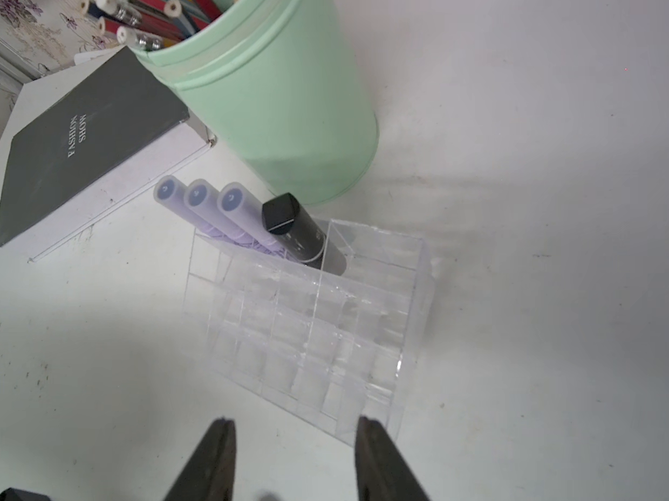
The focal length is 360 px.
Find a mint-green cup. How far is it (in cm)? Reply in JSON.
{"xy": [265, 74], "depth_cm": 17.6}
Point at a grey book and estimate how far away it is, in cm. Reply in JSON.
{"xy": [117, 134], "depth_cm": 36.1}
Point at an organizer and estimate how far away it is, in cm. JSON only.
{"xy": [311, 336], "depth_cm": 24.5}
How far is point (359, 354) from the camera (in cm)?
23.0
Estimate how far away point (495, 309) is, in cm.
20.8
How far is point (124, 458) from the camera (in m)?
0.28
